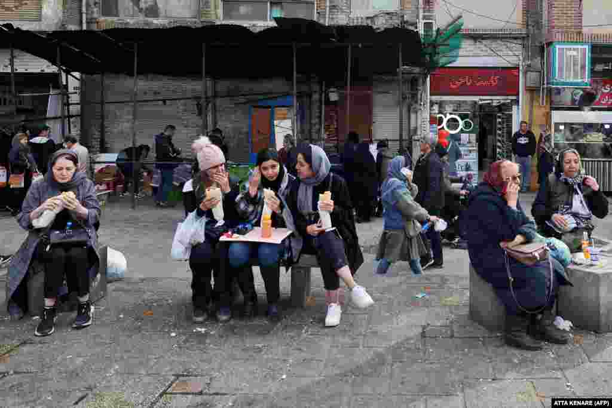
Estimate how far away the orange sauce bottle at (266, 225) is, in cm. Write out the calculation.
Edges: (266, 215), (266, 238)
Real size ≈ 18.8 cm
Size in pixels = 238 - 215 = 23 px
Focal length ≈ 690 px
Depth = focal length * real size / size in pixels = 690 * 18.8 / 23 = 564.0 cm
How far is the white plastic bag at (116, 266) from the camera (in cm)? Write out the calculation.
Edges: (112, 248), (111, 282)
Real size ≈ 37.3 cm
Size in pixels = sqrt((112 - 111)^2 + (282 - 248)^2) = 34 px
Depth = focal length * real size / size in pixels = 690 * 37.3 / 34 = 757.0 cm
